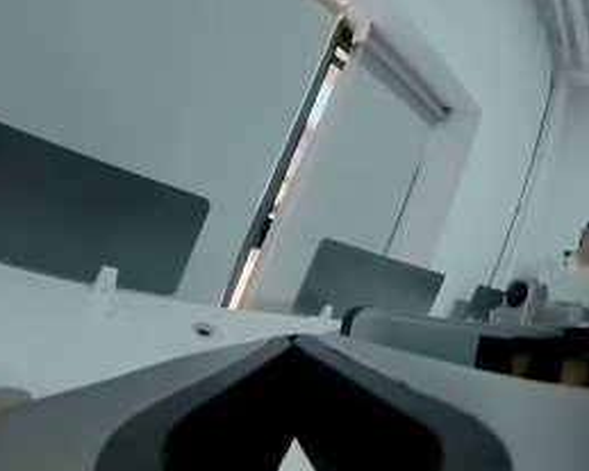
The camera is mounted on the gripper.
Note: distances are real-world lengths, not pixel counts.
Q1. What is the direct line distance between pixel (117, 23) and pixel (510, 10)? A rough figure will do. Don't use digits.
A1. One thousand nine hundred twenty-six millimetres

Q2. Depth-wise, how much farther is pixel (126, 151) than pixel (560, 333)? A rough figure will do. Don't use digits.
A2. Six hundred twenty millimetres

Q3. Need to know if pixel (117, 23) is further from the camera than pixel (405, 28). True or false?
A3. False

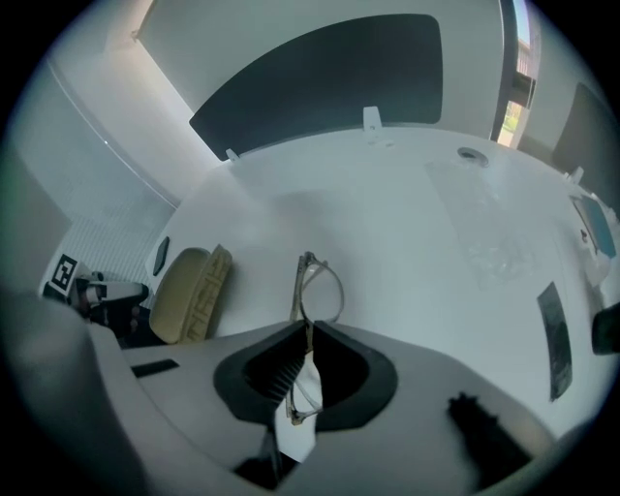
Q4. What is the direct line distance between pixel (417, 204) and pixel (294, 137)? A rough figure will do. Don't use digits.
A4. Four hundred four millimetres

Q5. Depth-wise, how much farther is pixel (417, 204) than pixel (440, 246)? A rough figure will do. Don't use digits.
A5. Thirty-two millimetres

Q6. Need to know if pixel (182, 249) is further from the camera than pixel (334, 311). True or false?
A6. True

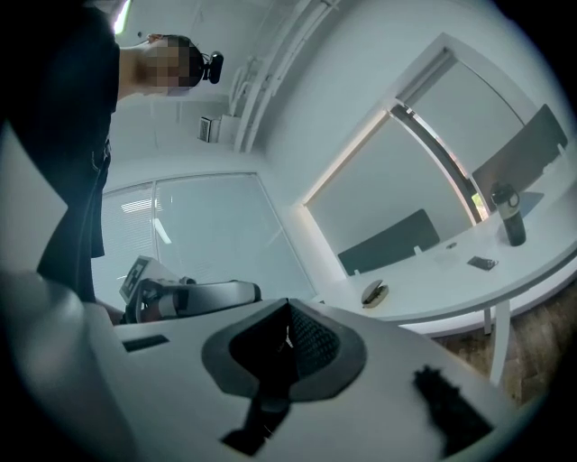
Q7. What is the direct line distance between pixel (343, 253) and pixel (310, 152)? A rough figure will do. Don't use digits.
A7. One thousand forty-two millimetres

Q8. Depth-wise, how much farther is pixel (284, 295) than pixel (410, 227)? A rough figure will do. Don't use digits.
A8. Four hundred thirty-four millimetres

Q9. Need to know if pixel (307, 226) is further from the camera than pixel (310, 152). True or false?
A9. True

